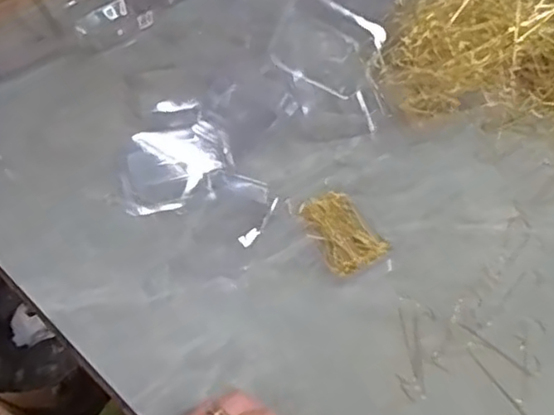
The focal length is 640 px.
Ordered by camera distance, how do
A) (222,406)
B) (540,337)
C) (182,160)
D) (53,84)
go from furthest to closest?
(53,84) > (182,160) > (540,337) > (222,406)

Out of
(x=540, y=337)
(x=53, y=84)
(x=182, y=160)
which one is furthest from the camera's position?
(x=53, y=84)

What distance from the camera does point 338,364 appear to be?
1.398ft

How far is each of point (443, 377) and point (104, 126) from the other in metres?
0.342

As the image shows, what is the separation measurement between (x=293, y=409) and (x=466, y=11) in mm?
342

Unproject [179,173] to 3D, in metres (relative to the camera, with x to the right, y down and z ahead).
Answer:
(-0.078, -0.027, 0.518)

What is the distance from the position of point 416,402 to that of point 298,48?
0.313 m

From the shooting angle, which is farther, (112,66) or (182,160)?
(112,66)

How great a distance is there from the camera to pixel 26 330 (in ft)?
2.544

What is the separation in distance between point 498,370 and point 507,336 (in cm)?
2.6

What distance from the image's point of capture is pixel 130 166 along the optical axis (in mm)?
524

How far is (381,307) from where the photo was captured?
450 millimetres

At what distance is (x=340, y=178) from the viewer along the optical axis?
0.513 m

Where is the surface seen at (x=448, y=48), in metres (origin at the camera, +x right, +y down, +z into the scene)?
(0.138, -0.128, 0.523)

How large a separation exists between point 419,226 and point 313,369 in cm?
14.0

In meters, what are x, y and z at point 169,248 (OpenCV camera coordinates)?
(-0.080, 0.030, 0.478)

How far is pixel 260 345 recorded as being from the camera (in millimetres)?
435

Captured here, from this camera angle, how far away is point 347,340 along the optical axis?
1.434ft

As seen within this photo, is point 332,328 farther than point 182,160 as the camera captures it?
No

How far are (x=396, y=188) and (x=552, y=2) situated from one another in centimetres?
19.6

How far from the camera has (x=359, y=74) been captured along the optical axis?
0.569 meters

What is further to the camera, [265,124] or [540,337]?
[265,124]

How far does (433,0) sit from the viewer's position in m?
0.535
